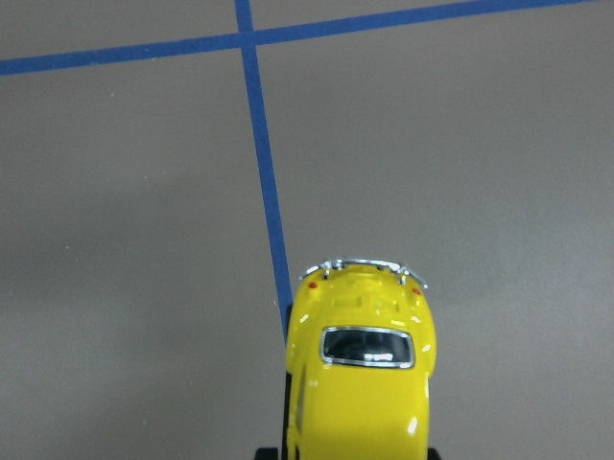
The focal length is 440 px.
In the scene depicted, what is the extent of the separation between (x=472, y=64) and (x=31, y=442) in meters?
0.400

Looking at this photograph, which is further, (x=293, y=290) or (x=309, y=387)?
(x=293, y=290)

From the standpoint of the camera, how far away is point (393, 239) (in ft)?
1.018

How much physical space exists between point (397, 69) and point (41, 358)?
0.313 metres

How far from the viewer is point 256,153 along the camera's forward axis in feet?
0.993

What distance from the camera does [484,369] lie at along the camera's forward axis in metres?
0.317

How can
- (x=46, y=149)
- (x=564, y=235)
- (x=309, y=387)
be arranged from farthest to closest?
(x=564, y=235) → (x=46, y=149) → (x=309, y=387)

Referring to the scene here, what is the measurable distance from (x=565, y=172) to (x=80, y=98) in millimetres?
340

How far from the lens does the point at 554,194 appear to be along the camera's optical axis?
316 millimetres

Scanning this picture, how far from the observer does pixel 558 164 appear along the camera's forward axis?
1.034ft

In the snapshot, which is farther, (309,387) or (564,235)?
(564,235)

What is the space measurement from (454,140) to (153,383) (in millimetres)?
268

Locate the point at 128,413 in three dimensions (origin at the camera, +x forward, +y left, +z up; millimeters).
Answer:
(303, 123, -127)

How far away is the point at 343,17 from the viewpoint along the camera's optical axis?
0.304m

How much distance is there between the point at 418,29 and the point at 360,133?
83 millimetres

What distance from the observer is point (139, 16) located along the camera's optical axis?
0.968 feet

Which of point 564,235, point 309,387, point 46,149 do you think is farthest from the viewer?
point 564,235

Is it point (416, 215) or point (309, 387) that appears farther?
point (416, 215)

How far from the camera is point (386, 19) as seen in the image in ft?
1.000

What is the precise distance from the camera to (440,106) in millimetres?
309

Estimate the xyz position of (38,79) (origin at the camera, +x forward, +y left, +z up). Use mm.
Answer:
(293, 178, 99)

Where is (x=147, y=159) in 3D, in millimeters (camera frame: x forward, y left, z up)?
(299, 108, 46)

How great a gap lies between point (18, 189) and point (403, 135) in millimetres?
262
